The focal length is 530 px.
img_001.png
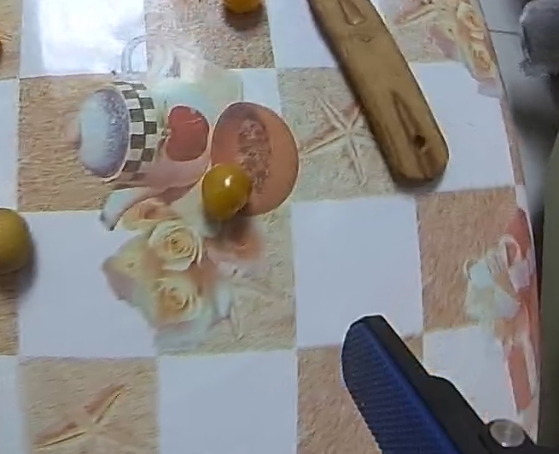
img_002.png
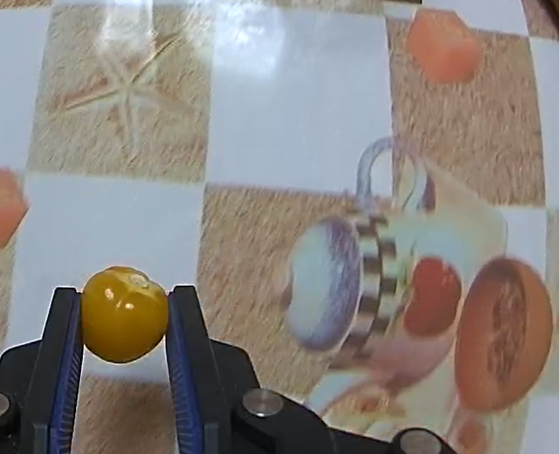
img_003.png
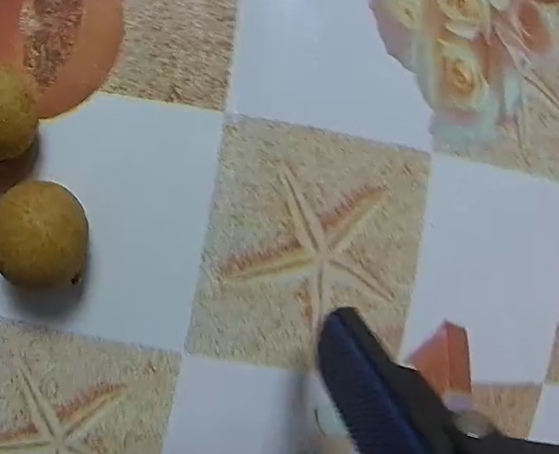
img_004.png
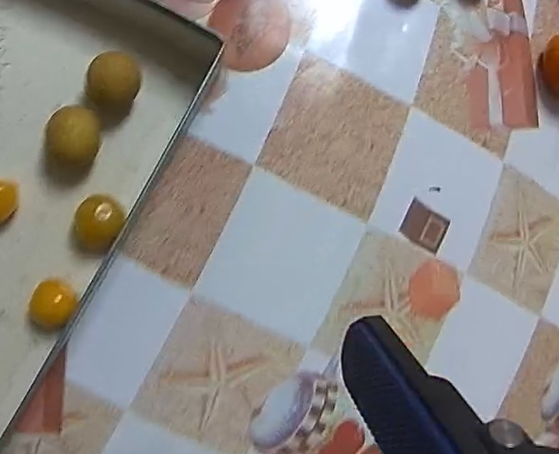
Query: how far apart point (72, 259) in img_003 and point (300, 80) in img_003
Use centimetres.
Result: Close to 7.8 cm.
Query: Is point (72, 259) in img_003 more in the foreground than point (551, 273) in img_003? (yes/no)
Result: yes
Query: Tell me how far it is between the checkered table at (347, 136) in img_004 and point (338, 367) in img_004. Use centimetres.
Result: roughly 11.3 cm
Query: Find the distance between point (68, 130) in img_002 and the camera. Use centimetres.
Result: The depth is 16.8 cm.
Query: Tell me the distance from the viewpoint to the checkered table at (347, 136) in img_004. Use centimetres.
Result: The camera is 26.0 cm from the checkered table at (347, 136) in img_004.
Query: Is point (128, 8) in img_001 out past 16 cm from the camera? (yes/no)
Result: yes
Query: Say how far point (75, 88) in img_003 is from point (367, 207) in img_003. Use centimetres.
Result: It comes to 8.7 cm.
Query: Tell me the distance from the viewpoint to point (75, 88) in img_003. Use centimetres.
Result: Depth: 13.1 cm.
